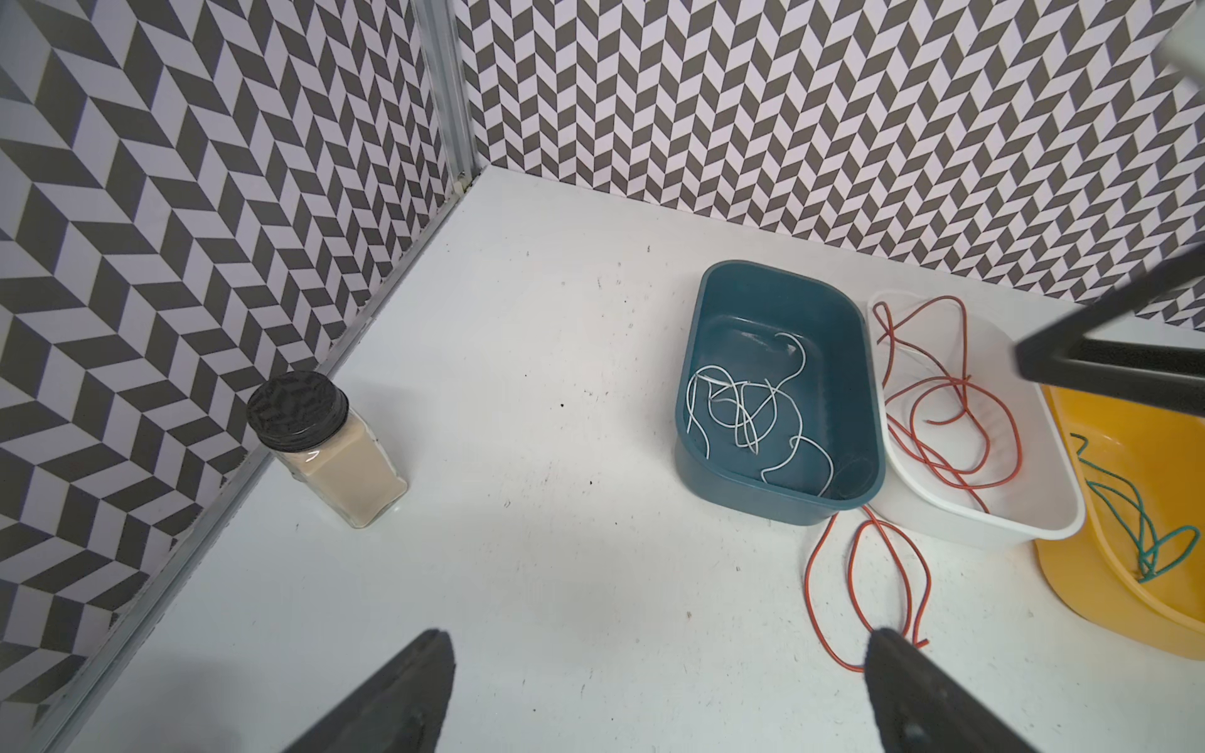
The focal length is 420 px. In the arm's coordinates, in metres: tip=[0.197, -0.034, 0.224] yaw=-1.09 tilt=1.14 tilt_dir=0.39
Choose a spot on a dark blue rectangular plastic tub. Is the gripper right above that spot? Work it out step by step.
Dark blue rectangular plastic tub: pixel (755, 302)
Spot straight below the gripper: (566, 713)
Offset right in the picture ≈ 0.184 m
Offset up in the picture ≈ 0.359 m
Picture right, in the arm's axes = (cos(yaw), sin(yaw)) = (cos(-1.09), sin(-1.09)) = (0.462, -0.887)
Picture up, in the arm's axes = (-sin(yaw), cos(yaw)) = (0.887, 0.462)
Move = offset right × picture right + offset up × picture up = 0.184 × (0.462, -0.887) + 0.359 × (0.887, 0.462) = (0.403, 0.003) m
New position = tip + move = (0.197, -0.034) + (0.403, 0.003) = (0.600, -0.031) m
Length of the move = √(0.403² + 0.003²) = 0.403 m
Lined up (within 0.02 m)? 0.403 ≥ 0.02, so no
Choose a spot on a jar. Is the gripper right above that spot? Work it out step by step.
Jar: pixel (303, 419)
Spot straight below the gripper: (566, 713)
Offset right in the picture ≈ -0.169 m
Offset up in the picture ≈ 0.128 m
Picture right, in the arm's axes = (cos(yaw), sin(yaw)) = (cos(-1.09), sin(-1.09)) = (0.462, -0.887)
Picture up, in the arm's axes = (-sin(yaw), cos(yaw)) = (0.887, 0.462)
Move = offset right × picture right + offset up × picture up = -0.169 × (0.462, -0.887) + 0.128 × (0.887, 0.462) = (0.035, 0.209) m
New position = tip + move = (0.197, -0.034) + (0.035, 0.209) = (0.232, 0.175) m
Length of the move = √(0.035² + 0.209²) = 0.212 m
Lined up (within 0.02 m)? 0.212 ≥ 0.02, so no
